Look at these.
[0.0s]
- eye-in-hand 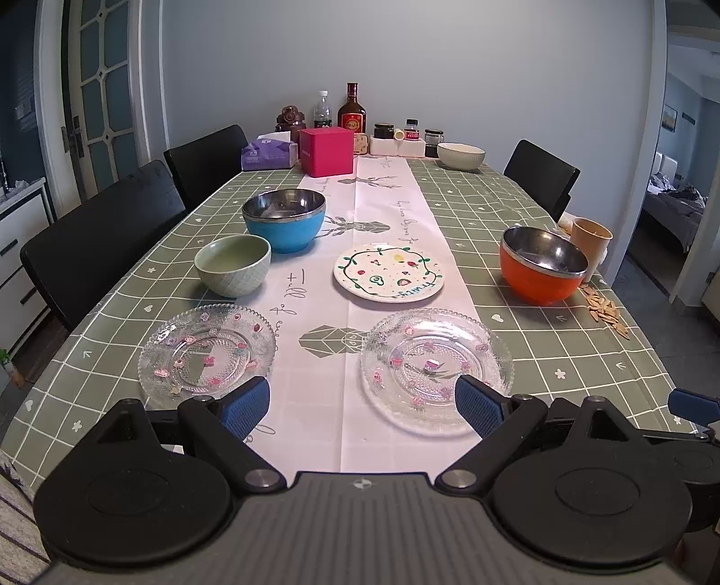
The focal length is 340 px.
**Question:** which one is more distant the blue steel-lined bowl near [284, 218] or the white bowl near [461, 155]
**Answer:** white bowl

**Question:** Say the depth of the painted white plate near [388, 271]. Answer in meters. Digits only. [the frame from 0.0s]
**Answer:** 0.449

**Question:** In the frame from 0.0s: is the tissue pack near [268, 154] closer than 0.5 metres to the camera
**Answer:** no

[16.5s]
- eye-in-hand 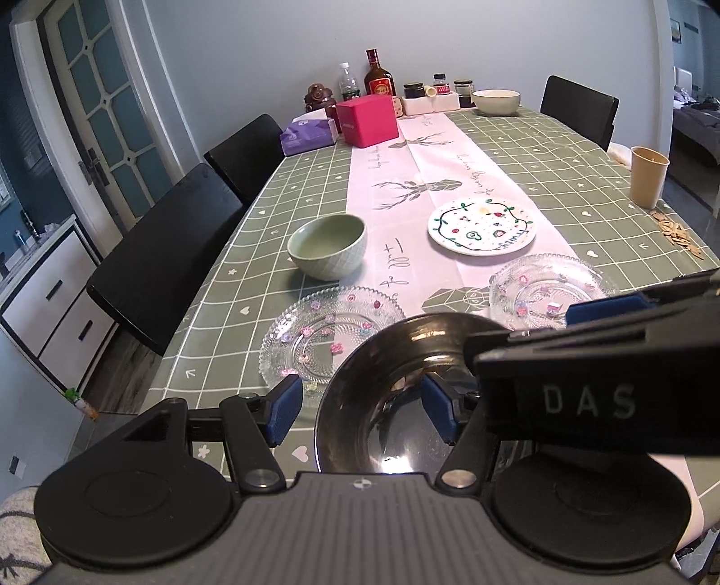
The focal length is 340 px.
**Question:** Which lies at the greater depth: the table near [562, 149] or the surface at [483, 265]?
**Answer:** table near [562, 149]

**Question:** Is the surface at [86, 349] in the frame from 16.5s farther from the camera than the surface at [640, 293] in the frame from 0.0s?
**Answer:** no

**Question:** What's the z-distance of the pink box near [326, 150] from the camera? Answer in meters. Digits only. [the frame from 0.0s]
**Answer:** 0.793

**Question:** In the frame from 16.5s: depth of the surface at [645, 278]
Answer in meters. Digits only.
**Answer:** 0.293

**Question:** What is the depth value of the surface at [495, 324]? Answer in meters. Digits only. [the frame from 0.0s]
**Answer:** 0.374

